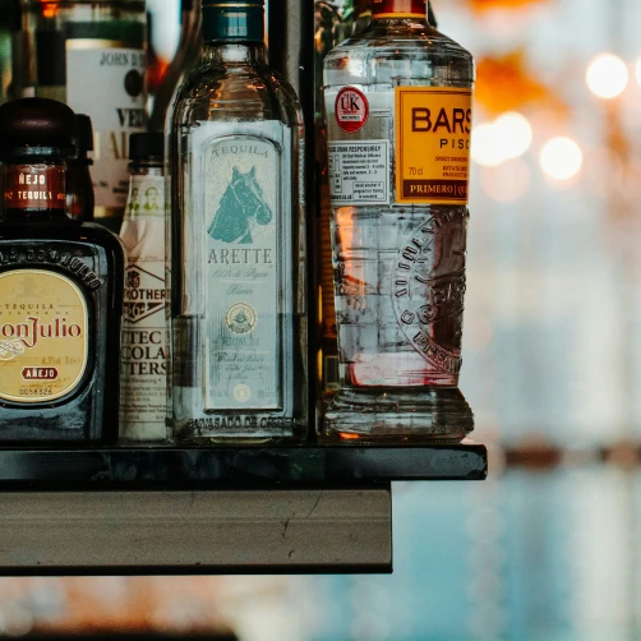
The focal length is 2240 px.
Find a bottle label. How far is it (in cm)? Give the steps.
Location: (243, 273)
Opposite edges: (243, 135), (243, 409)
Apparent size = 409 - 135 = 274 px
True size ≈ 15.3 cm
Distance = focal length · true size / apparent size = 2240 · 15.3 / 274 = 125.1 cm
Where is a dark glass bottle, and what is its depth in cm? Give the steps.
Location: (32, 300)
Opposite edges: (30, 443), (35, 98)
Apparent size = √((35 - 30)² + (443 - 98)²) = 345 px
True size ≈ 19.3 cm
Distance = focal length · true size / apparent size = 2240 · 19.3 / 345 = 125.3 cm
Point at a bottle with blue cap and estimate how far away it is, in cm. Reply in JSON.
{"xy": [236, 226], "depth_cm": 125.3}
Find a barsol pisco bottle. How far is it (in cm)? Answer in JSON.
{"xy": [400, 192], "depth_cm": 125.9}
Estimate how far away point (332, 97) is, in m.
1.279
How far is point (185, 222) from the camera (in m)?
1.259
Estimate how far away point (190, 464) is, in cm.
122.9
